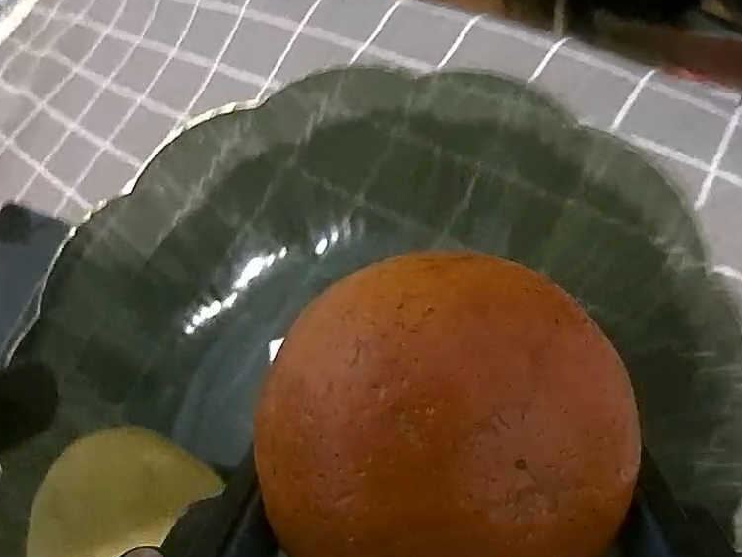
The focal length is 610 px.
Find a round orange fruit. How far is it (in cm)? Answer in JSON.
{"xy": [449, 446], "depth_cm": 8.1}
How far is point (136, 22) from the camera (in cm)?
31.7
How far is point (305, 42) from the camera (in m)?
0.272
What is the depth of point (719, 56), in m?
0.564
